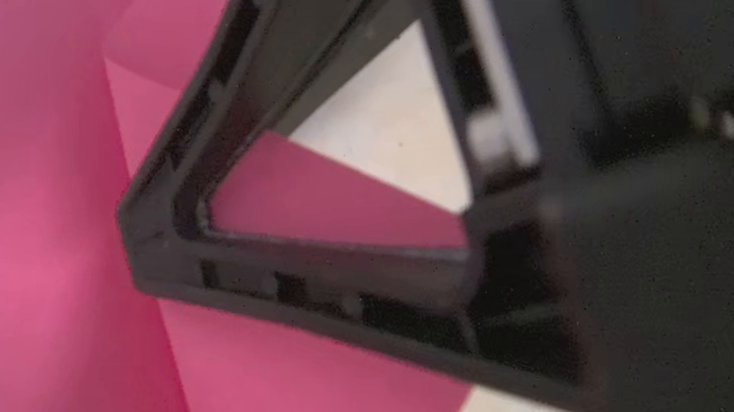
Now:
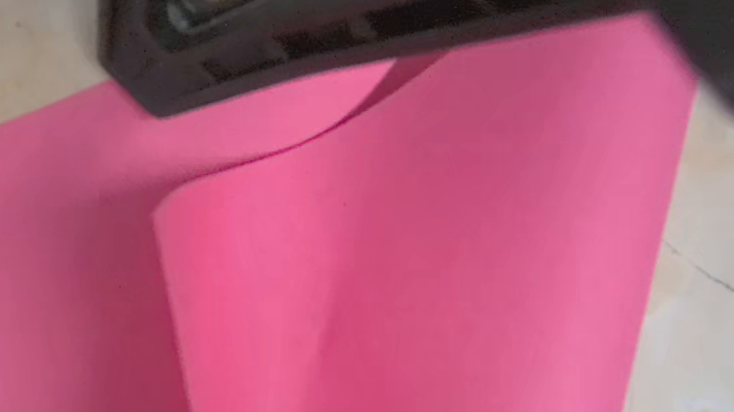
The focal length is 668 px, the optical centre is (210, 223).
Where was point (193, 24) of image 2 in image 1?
moved
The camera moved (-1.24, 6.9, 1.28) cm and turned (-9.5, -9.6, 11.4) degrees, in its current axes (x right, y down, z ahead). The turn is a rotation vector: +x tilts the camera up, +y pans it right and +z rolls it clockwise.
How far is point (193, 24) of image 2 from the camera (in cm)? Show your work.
In image 1: it moved, so can't triangulate
Depth by eye ~ 9.8 cm
